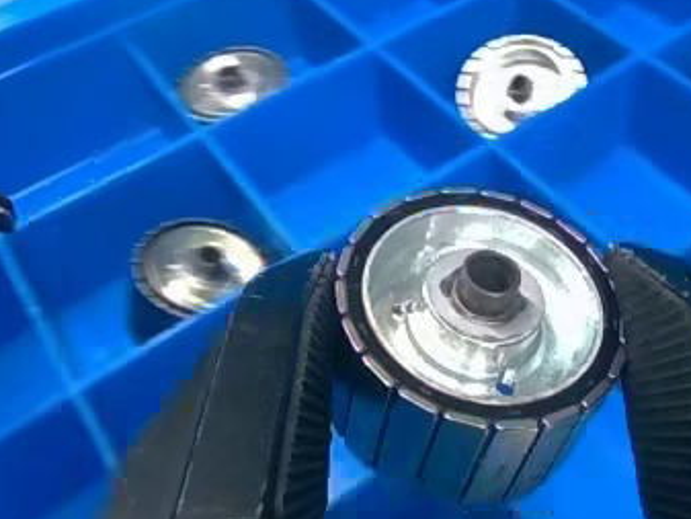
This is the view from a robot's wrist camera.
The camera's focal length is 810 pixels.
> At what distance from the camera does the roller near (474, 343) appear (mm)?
89
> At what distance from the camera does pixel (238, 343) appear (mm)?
78
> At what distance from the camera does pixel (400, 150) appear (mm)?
245
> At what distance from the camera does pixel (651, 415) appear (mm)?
85
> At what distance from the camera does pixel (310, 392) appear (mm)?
77
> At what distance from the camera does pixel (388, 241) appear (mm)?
97
